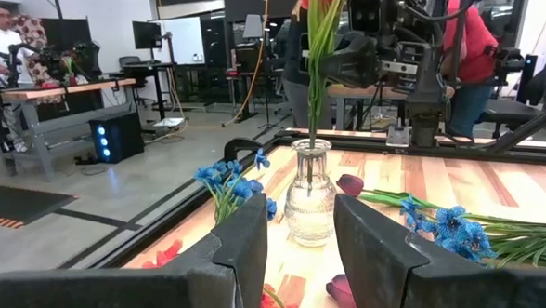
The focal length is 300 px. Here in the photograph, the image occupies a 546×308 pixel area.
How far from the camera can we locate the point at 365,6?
0.376 m

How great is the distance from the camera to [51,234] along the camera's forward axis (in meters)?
2.053

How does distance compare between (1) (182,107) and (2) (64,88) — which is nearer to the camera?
(2) (64,88)

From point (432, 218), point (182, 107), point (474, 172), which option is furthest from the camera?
point (182, 107)

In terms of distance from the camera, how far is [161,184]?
275.6 cm

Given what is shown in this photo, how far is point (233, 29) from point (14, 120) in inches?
134.59

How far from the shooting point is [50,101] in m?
2.967

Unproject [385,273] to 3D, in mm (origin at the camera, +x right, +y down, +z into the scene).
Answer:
(25, 27, 67)

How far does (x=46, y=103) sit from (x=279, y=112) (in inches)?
125.78

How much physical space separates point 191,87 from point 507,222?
578.3 centimetres

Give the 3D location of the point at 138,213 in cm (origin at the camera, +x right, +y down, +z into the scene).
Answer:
(-102.6, 45.3, 228.4)

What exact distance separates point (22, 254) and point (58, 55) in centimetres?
205.4

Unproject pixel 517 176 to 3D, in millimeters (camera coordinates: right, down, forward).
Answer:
(470, 43, 572)

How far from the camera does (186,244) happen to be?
415mm

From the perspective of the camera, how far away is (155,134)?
4210mm

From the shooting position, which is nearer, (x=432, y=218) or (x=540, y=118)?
(x=432, y=218)

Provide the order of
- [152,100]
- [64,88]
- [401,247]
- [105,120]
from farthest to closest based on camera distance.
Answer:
[152,100] > [105,120] > [64,88] > [401,247]

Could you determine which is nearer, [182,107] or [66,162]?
[66,162]

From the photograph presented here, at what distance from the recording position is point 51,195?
2.632 metres

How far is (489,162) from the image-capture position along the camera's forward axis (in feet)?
2.110

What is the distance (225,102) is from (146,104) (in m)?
1.391

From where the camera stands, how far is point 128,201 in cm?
248.2

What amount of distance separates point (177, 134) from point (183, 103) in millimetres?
1519
